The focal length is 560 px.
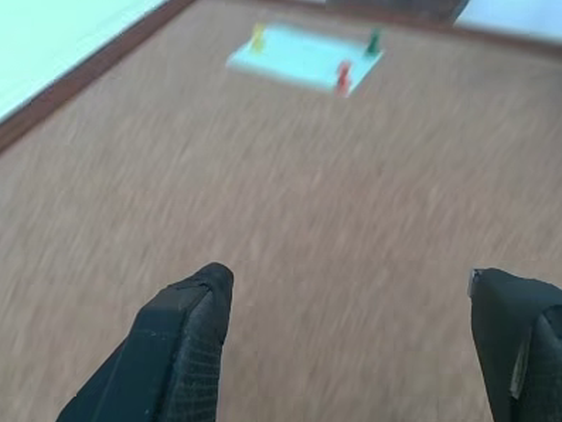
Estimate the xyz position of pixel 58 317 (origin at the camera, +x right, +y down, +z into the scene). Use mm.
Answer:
(-75, 37, 190)

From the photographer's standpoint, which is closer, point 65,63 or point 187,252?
point 187,252

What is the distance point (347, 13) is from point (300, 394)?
26.7cm

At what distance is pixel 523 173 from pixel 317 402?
0.144 meters

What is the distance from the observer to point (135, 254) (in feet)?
0.696

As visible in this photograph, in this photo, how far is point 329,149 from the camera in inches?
10.14

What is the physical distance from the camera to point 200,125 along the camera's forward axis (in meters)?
0.274

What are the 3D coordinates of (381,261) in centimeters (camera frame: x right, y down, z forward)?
(3.7, 1.9, 20.6)

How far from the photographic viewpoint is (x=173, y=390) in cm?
6.6

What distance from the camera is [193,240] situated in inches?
8.54

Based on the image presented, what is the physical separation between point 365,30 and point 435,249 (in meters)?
0.186

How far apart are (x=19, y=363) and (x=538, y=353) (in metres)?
0.161

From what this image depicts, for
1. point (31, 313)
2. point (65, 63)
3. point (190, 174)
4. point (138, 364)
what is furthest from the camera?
point (65, 63)

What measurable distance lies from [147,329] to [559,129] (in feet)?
0.825

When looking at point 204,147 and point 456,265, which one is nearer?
point 456,265

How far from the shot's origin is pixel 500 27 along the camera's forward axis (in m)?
0.359

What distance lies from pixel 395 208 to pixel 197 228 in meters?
0.080

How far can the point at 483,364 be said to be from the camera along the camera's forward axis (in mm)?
94

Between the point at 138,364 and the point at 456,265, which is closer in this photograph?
the point at 138,364

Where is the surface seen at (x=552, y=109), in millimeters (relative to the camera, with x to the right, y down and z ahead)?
(137, -51, 279)

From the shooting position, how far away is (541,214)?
223 millimetres

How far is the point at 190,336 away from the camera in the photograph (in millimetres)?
73

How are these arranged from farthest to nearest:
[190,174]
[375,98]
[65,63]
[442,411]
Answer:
[65,63], [375,98], [190,174], [442,411]
